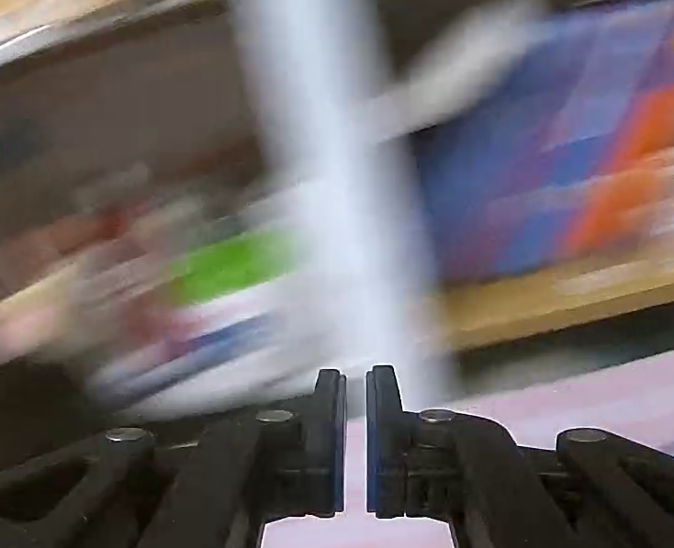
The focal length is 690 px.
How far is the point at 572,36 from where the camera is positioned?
1.500ft

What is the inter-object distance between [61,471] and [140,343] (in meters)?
0.49

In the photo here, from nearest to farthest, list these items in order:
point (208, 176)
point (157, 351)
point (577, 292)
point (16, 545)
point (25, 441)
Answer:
point (16, 545), point (25, 441), point (577, 292), point (157, 351), point (208, 176)

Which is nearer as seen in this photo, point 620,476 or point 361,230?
point 620,476

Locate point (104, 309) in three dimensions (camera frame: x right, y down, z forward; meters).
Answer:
(-0.199, 0.033, 0.566)

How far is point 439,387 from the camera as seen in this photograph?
0.46 meters

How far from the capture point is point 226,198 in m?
0.62

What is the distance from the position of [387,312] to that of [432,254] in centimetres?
9.6

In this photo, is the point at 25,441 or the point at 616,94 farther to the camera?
the point at 616,94

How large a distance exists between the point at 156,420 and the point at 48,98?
0.38m

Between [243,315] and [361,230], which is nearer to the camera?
[361,230]

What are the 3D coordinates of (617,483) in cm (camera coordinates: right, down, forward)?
(3.5, 2.7, 7.8)

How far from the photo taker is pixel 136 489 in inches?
3.24

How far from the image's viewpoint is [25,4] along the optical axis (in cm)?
37.7

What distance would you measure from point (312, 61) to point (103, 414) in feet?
0.95

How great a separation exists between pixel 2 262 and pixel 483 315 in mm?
468

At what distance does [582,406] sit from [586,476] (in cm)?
34.0

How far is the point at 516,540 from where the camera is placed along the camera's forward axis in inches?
2.72

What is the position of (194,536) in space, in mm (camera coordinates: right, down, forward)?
(-16, 29, 71)

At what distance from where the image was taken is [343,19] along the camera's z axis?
1.230 ft

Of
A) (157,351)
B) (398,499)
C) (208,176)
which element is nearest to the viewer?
(398,499)

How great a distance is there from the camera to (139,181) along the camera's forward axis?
0.64m

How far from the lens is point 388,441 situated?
0.333 feet
